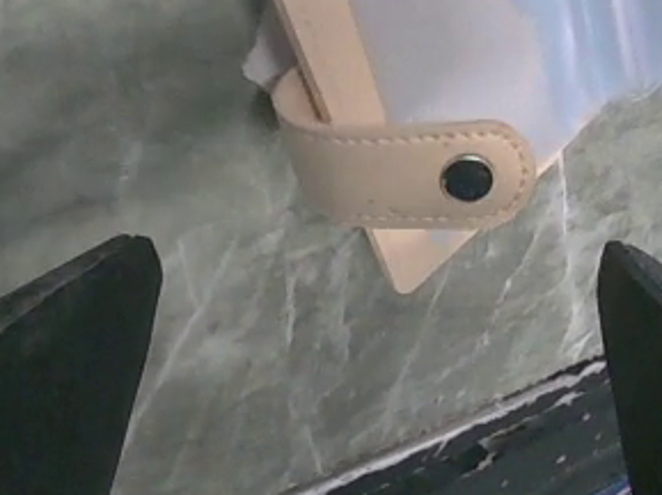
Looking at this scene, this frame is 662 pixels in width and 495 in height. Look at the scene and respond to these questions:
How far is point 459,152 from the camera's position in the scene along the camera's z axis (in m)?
0.153

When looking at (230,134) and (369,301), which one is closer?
(230,134)

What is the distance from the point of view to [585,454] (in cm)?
30.4

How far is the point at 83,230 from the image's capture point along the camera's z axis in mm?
176

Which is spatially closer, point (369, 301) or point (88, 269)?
point (88, 269)

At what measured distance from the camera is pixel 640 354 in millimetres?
127

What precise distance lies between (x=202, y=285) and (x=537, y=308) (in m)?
0.107

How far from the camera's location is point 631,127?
0.809 feet

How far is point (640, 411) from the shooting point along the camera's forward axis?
12.7 centimetres

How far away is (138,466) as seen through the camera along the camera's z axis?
0.684 feet

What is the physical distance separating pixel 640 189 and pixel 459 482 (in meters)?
0.103

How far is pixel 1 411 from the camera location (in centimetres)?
11.0

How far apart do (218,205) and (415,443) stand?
4.10 inches

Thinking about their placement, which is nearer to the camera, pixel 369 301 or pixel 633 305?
pixel 633 305

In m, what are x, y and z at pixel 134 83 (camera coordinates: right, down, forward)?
(-0.036, -0.030, 0.167)

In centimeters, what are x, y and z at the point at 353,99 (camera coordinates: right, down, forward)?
(0.5, -2.9, 17.3)

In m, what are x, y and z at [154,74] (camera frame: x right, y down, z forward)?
(-0.033, -0.032, 0.169)

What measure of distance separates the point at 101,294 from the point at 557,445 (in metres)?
0.195

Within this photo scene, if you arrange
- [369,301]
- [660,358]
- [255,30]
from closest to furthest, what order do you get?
1. [660,358]
2. [255,30]
3. [369,301]

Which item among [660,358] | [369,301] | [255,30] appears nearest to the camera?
[660,358]

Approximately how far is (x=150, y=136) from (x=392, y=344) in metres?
0.091

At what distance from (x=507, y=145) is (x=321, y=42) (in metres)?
0.040

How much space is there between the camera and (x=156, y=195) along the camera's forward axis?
0.592 feet
